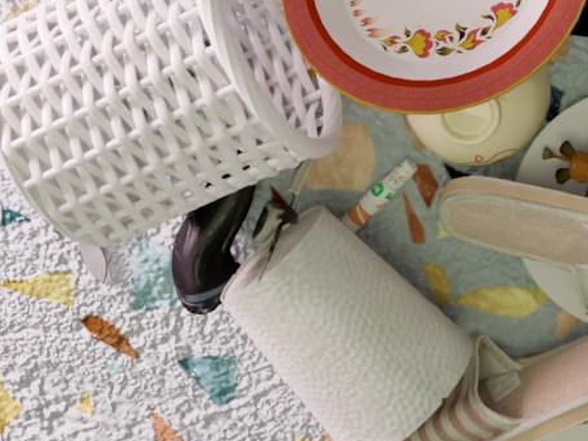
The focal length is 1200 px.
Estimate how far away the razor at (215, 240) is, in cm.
97.4
